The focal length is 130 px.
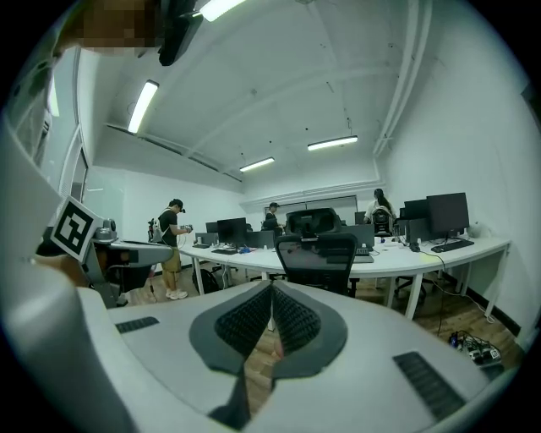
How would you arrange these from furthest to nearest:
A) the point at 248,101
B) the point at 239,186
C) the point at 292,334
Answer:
the point at 239,186, the point at 248,101, the point at 292,334

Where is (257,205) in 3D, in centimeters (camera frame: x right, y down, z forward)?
(-58.3, -41.3, 521.9)

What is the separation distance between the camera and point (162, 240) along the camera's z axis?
1.373 meters

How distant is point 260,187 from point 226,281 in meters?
3.796

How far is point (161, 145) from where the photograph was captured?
8.881ft

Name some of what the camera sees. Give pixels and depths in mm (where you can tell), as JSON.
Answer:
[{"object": "curved white table", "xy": [431, 254]}, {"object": "standing person", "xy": [173, 246]}, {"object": "office chair", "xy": [320, 256], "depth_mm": 716}]

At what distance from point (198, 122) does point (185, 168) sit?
1.638 m

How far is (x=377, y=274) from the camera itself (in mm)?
638

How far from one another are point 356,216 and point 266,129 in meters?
3.430

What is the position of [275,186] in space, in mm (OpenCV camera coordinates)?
(169, -1117, 4759)

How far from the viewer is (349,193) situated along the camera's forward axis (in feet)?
12.445

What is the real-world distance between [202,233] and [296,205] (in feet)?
11.383

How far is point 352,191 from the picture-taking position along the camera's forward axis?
144.87 inches

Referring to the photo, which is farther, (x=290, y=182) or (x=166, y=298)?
(x=290, y=182)

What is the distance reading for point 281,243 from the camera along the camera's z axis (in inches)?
32.27

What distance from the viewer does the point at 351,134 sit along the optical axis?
9.494ft

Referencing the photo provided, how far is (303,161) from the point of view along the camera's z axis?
420.1cm

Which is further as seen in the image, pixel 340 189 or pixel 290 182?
pixel 290 182
